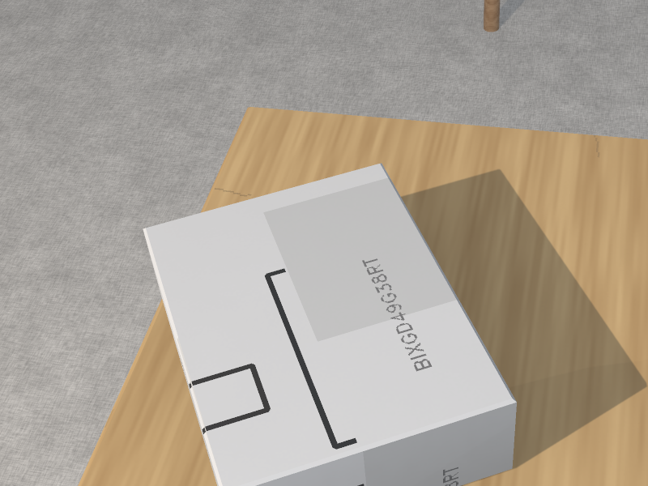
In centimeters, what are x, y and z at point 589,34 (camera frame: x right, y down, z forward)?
(46.5, -36.6, 193.0)

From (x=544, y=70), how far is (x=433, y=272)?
1651 mm

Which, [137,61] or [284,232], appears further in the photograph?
[137,61]

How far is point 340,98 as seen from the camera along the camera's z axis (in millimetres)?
1859

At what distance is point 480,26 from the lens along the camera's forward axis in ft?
6.479

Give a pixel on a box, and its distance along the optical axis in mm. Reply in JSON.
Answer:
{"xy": [329, 343], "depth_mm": 267}

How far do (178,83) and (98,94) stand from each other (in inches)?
5.56

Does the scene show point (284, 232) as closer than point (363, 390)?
No

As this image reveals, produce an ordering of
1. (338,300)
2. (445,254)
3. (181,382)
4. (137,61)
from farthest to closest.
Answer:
(137,61)
(445,254)
(181,382)
(338,300)

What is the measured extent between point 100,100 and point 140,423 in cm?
168.3

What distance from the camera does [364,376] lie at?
0.849 ft

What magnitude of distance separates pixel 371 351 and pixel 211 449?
0.045 metres

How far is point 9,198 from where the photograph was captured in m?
1.747

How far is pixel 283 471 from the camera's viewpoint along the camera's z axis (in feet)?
0.794

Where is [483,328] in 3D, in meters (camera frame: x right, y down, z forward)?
(0.044, 0.024, 0.303)

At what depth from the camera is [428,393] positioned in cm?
25.4

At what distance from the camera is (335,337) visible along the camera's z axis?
268 millimetres

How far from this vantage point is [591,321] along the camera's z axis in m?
0.302
